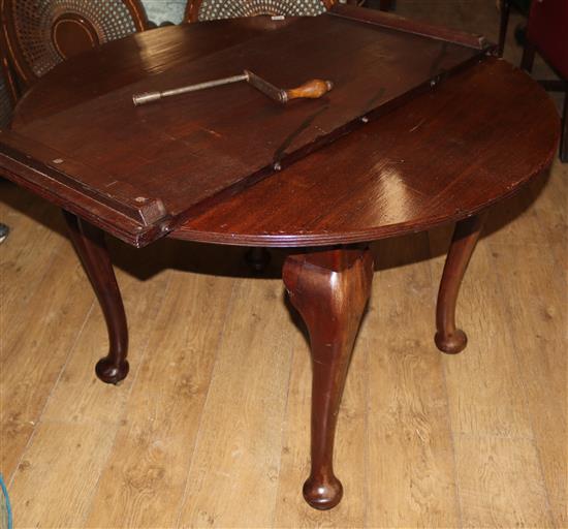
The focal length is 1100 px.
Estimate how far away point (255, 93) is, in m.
2.637
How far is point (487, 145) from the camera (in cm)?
243.3
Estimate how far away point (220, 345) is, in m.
3.264
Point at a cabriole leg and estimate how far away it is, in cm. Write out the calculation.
Location: (330, 346)
Edges: (322, 507), (333, 251)
Apparent size = sqrt((333 - 322)^2 + (507 - 251)^2) = 256 px
Physical size ≈ 56.0 cm
Depth = focal length * physical size / apparent size = 1100 * 56.0 / 256 = 240.6 cm
